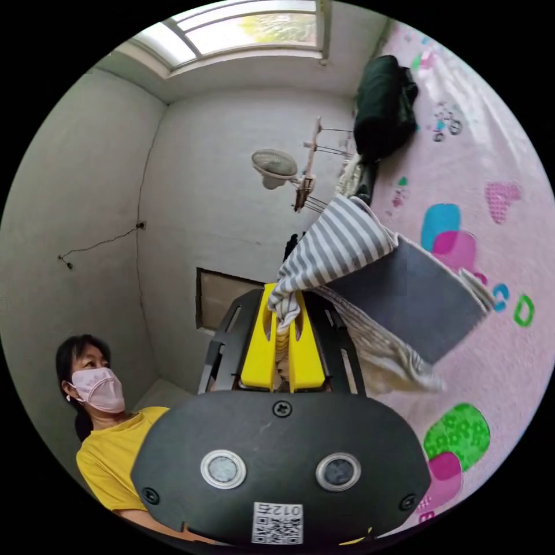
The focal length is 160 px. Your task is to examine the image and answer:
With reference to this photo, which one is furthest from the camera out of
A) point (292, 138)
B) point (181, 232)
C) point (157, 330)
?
point (157, 330)

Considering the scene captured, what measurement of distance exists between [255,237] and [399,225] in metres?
1.665

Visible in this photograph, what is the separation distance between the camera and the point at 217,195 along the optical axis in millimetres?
1787

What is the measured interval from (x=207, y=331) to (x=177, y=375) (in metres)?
1.758

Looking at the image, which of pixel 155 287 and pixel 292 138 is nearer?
pixel 292 138

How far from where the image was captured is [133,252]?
2.054m

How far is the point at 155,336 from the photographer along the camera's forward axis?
261.1 cm

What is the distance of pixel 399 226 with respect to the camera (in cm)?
49.2

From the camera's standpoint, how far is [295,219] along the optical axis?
1.871 meters

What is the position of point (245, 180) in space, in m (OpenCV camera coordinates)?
(-0.384, -1.231, 1.722)

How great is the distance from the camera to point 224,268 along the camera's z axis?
6.896ft

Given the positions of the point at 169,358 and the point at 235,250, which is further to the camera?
the point at 169,358

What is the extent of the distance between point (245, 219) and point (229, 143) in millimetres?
1046

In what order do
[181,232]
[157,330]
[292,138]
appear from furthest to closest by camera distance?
[157,330]
[181,232]
[292,138]

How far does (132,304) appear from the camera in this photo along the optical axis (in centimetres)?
219.8

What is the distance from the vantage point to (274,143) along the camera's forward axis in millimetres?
1544

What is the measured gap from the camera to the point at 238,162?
1.640 meters

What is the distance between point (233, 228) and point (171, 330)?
7.119 ft

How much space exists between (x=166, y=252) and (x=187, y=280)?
0.541 m

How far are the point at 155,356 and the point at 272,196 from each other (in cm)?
393.5

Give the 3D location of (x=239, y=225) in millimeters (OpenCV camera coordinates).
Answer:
(-472, -694, 1909)

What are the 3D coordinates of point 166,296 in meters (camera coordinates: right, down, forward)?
(-1.813, 0.238, 2.299)

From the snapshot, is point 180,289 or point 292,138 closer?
point 292,138
